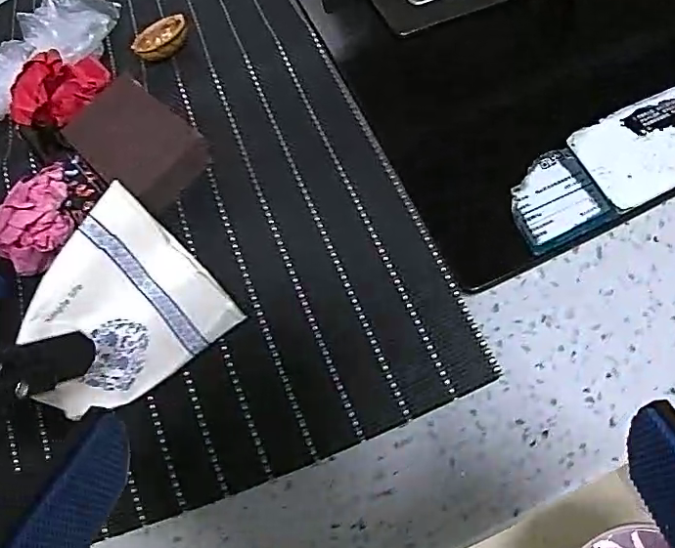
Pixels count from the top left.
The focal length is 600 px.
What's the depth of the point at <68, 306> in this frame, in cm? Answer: 24.2 centimetres
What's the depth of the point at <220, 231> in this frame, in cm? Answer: 28.5 centimetres
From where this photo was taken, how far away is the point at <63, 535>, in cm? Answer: 8.4 centimetres
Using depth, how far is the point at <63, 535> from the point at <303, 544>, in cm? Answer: 15.4 centimetres
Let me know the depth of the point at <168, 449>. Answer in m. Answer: 0.245 metres
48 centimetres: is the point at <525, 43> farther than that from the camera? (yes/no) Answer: no
